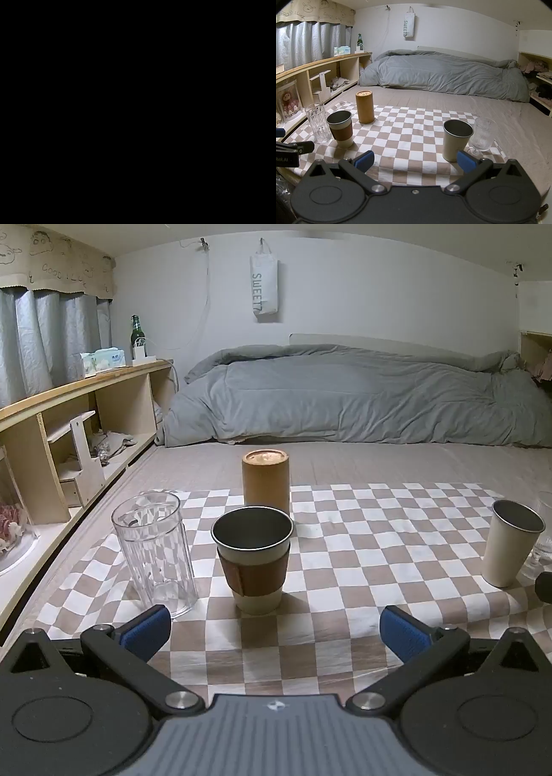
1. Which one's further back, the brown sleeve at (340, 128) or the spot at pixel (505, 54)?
The spot at pixel (505, 54) is further away.
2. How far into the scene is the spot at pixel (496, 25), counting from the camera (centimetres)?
About 106.3 centimetres.
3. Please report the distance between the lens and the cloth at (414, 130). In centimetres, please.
The cloth at (414, 130) sits about 47.9 centimetres away.
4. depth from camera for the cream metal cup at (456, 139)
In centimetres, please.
The depth is 30.2 centimetres.
